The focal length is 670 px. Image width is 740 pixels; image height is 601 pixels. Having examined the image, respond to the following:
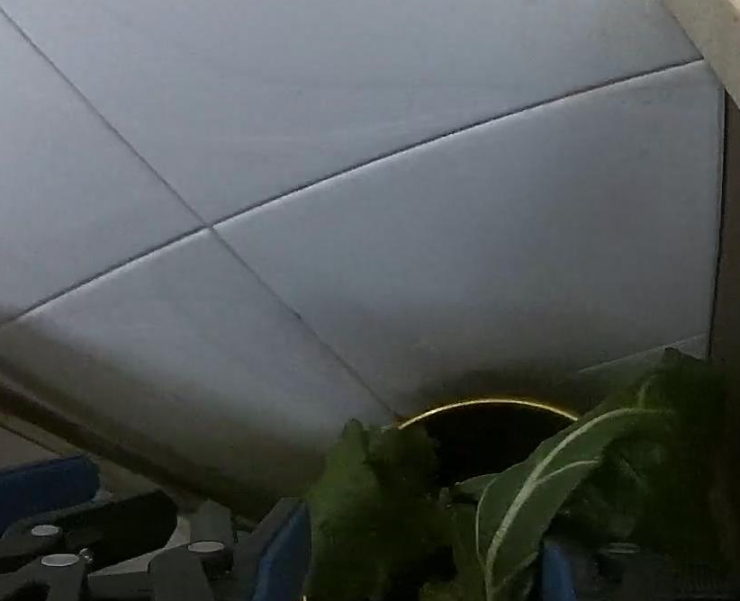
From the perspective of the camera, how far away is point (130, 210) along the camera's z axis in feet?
0.914

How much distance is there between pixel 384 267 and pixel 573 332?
13.9cm

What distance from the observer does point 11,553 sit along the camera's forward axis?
0.416ft

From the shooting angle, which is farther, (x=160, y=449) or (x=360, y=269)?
(x=160, y=449)

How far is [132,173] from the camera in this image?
261 mm

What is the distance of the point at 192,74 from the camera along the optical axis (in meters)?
0.227

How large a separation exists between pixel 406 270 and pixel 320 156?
0.294 ft

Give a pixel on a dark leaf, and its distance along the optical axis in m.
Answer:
[511, 519], 0.123 m

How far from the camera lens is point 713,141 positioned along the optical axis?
0.269 meters

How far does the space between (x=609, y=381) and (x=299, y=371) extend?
8.77 inches

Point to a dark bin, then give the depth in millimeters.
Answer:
(484, 416), 424 millimeters

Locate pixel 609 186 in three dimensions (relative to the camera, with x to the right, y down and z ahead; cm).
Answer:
(10.8, -5.4, 29.3)

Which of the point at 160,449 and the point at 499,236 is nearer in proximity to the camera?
the point at 499,236

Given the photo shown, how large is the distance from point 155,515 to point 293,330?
201 millimetres

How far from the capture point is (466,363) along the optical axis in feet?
1.376

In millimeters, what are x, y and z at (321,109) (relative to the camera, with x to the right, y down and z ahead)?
(-19, -72, 248)

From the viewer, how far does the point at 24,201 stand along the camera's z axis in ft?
0.866

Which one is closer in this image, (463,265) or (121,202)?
(121,202)

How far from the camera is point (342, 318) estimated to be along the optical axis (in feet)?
1.196
